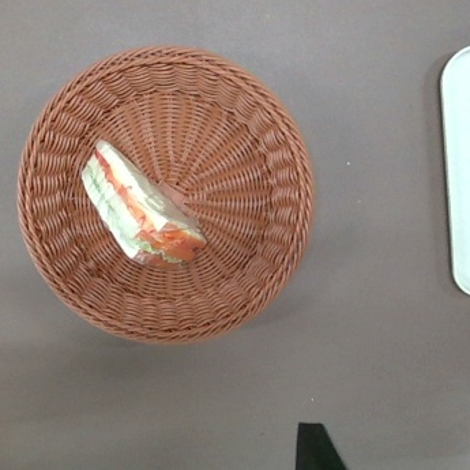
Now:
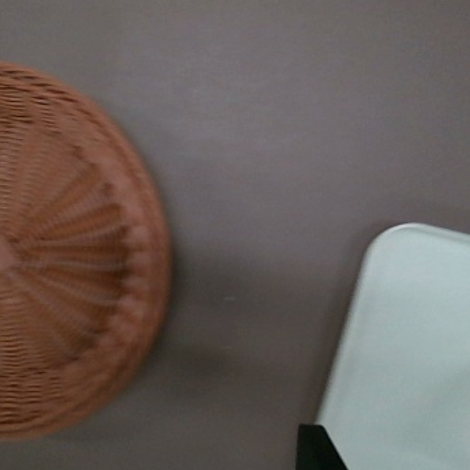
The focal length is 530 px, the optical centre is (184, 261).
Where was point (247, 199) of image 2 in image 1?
[335, 82]
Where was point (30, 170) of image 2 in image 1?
[168, 127]
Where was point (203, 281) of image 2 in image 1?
[325, 158]
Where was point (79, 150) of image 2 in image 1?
[199, 96]
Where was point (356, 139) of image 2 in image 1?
[400, 2]
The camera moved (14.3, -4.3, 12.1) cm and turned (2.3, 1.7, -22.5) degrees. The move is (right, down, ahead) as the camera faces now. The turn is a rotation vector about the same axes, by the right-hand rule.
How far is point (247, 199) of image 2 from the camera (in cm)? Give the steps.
Match in image 1: (335, 82)
Lens distortion: small
With the camera's turn undone = (335, 82) rotated by (-2.3, -1.7, 22.5) degrees = (369, 173)
Disparity in x = 369 - 247 = 122 px
Pixels from centre = 369 - 184 = 185 px
Depth = (focal length × move right - pixels from centre × move ahead) / disparity = (530 × 14.3 - 185 × 12.1) / 122 = (7579 - 2238.5) / 122 = 5340.5 / 122 = 43.8 cm
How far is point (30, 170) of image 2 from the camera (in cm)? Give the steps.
Match in image 1: (168, 127)
Lens distortion: small
With the camera's turn undone = (168, 127) rotated by (-2.3, -1.7, 22.5) degrees = (201, 150)
Disparity in x = 201 - 30 = 171 px
Pixels from centre = 201 - 184 = 17 px
Depth = (focal length × move right - pixels from centre × move ahead) / disparity = (530 × 14.3 - 17 × 12.1) / 171 = (7579 - 205.7) / 171 = 7373.3 / 171 = 43.1 cm
